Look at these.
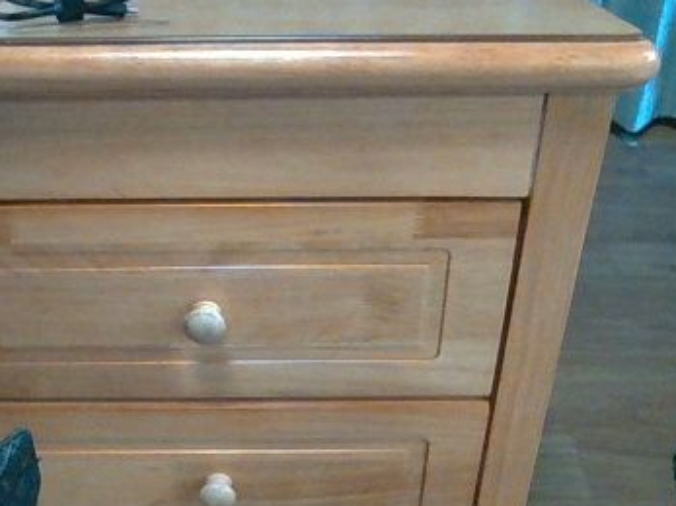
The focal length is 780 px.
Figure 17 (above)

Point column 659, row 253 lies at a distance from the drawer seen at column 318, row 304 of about ninety-six centimetres.
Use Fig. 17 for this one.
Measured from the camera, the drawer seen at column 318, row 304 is forty-eight centimetres away.
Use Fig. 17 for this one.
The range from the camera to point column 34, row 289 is forty-six centimetres.
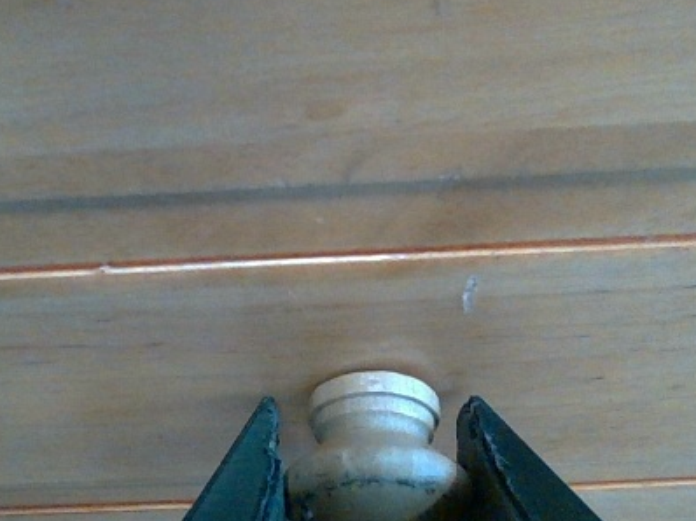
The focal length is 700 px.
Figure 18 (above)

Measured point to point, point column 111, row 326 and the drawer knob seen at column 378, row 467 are four centimetres apart.
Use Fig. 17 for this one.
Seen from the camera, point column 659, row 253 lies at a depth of one hundred twenty-eight centimetres.
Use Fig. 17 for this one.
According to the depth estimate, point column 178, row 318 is forty-eight centimetres from the camera.
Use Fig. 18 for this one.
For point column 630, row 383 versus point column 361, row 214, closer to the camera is point column 361, row 214.
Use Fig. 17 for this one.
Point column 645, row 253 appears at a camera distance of one hundred twenty-eight centimetres.
